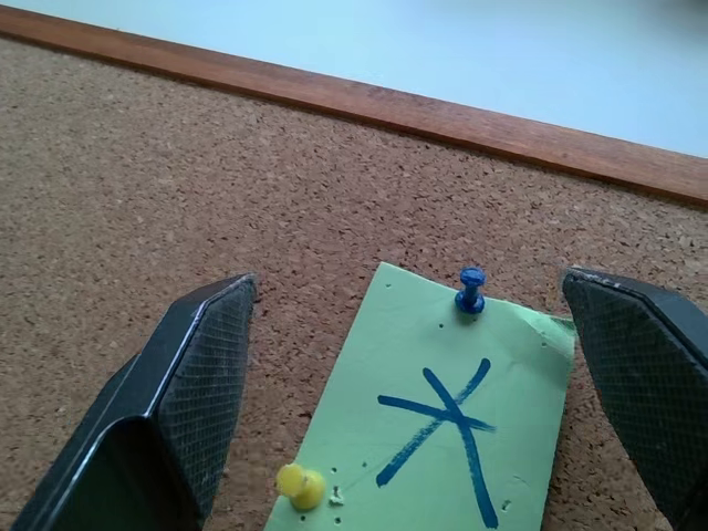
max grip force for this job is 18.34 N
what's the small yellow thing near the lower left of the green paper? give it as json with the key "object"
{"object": "pushpin"}
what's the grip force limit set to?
18.34 N
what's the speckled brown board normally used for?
putting up notes and papers
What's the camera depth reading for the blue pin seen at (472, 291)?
10.8 centimeters
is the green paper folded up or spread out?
it's spread out against the board.
